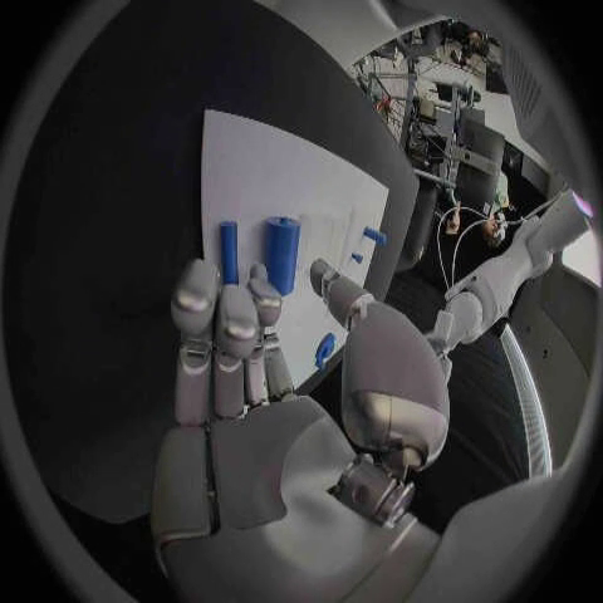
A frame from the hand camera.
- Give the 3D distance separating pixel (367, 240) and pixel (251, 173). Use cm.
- About 27.3 centimetres apart.
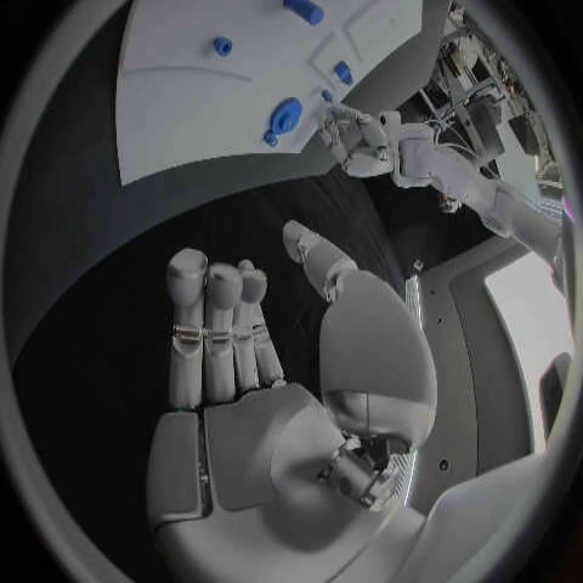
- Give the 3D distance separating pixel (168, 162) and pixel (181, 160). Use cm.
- About 2.0 centimetres apart.
